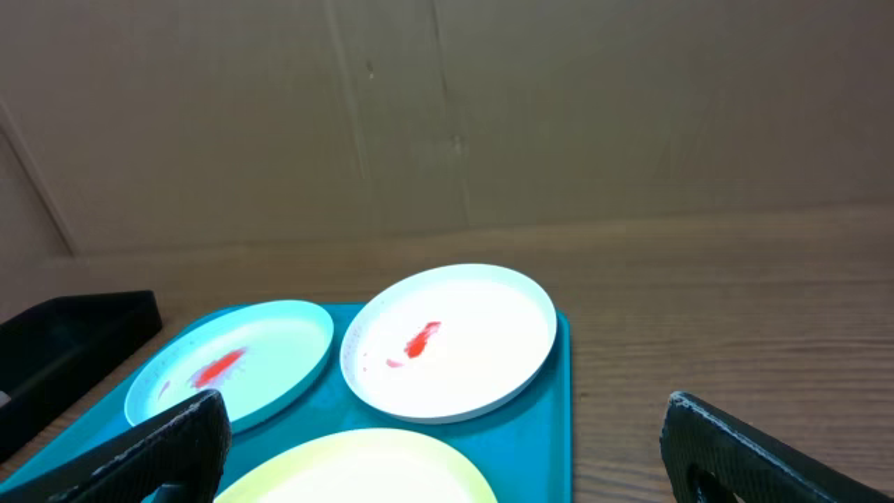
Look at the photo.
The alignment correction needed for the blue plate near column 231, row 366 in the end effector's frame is 21.0 centimetres to the left and 21.7 centimetres down.
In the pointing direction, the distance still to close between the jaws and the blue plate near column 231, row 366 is 28.2 centimetres.
